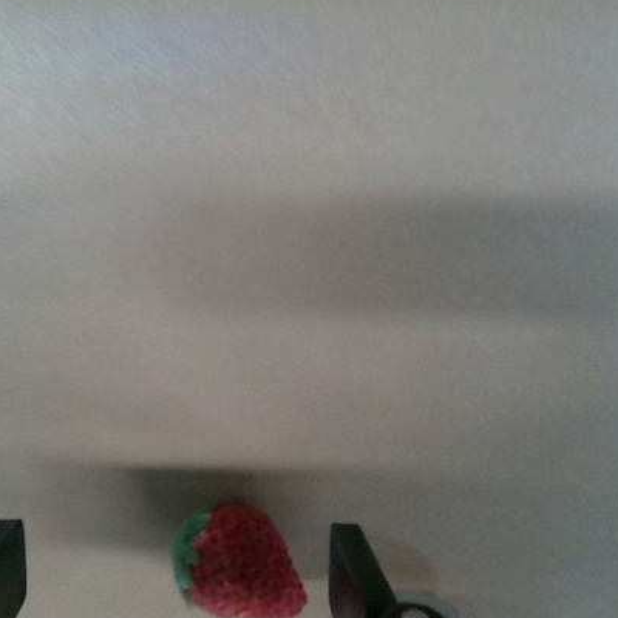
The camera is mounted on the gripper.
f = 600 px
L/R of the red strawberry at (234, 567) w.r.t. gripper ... Right
